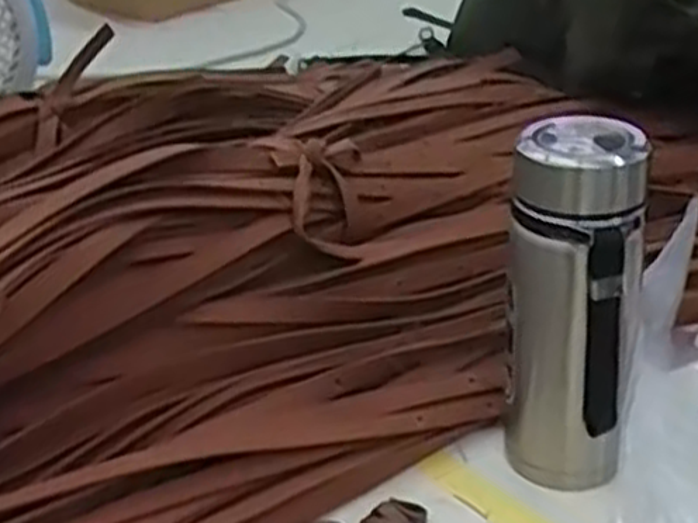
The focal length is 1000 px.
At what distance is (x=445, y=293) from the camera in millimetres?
669

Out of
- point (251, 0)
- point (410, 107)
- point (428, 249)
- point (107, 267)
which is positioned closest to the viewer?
point (107, 267)

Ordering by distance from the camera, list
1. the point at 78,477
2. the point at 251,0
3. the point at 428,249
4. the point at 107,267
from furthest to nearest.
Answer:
the point at 251,0, the point at 428,249, the point at 107,267, the point at 78,477

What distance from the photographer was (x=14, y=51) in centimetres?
97.7

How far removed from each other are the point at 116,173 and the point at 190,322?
0.10 meters

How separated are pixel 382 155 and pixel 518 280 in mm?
226

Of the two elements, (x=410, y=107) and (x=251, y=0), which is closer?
(x=410, y=107)

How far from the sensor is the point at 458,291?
672 mm

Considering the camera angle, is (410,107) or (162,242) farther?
(410,107)

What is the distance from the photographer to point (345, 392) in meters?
0.60

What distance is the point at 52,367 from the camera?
1.797ft

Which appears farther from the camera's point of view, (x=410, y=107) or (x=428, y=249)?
(x=410, y=107)

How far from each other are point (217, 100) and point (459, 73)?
0.21 meters

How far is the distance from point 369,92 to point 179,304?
297 mm

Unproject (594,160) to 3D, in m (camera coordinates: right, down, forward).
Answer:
(0.122, -0.050, 0.499)

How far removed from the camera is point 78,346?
21.90 inches

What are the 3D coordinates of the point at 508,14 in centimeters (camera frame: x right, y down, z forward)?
(15.5, -24.0, 97.3)

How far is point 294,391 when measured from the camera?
592mm

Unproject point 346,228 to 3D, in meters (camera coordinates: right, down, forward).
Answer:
(-0.001, -0.022, 0.675)

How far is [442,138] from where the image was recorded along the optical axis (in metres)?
0.77

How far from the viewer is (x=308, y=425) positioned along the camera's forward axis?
22.69 inches

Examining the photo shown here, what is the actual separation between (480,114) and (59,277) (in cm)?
39.0

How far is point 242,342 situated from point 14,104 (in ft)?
1.21
